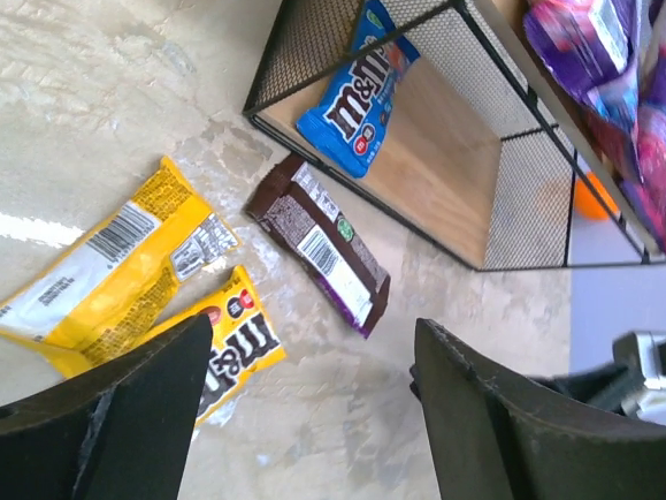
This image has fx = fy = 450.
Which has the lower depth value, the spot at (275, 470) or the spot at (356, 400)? the spot at (275, 470)
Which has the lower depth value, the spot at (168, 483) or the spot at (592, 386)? the spot at (168, 483)
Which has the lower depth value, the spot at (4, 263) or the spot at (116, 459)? the spot at (116, 459)
